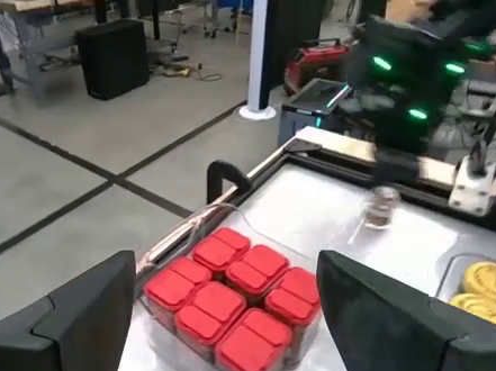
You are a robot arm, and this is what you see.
How much is the distance from the red boxy spice container located at 208,315 to the red spice box located at 253,346? Answer in metres. Leave out the unit.
=> 0.052
To grasp the red boxy spice container located at 208,315, what opening width is needed? Answer in metres. Leave out the unit.
=> 0.046
